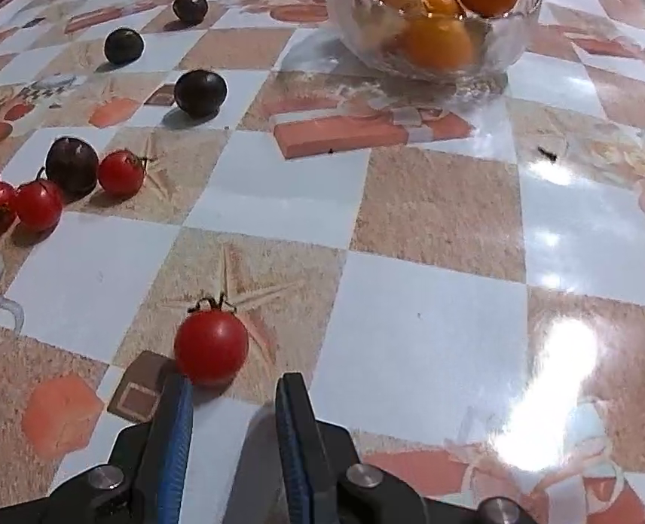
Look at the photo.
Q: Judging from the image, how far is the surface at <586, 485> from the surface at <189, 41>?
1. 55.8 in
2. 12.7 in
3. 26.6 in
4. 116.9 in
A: 2
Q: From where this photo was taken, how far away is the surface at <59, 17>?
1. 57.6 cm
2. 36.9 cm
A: 2
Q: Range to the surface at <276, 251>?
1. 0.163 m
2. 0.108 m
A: 1
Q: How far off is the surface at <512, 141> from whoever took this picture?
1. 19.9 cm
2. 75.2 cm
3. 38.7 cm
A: 1
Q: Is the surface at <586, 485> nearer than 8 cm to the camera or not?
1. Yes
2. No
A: 2
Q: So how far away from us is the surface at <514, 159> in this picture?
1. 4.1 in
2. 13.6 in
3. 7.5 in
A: 3
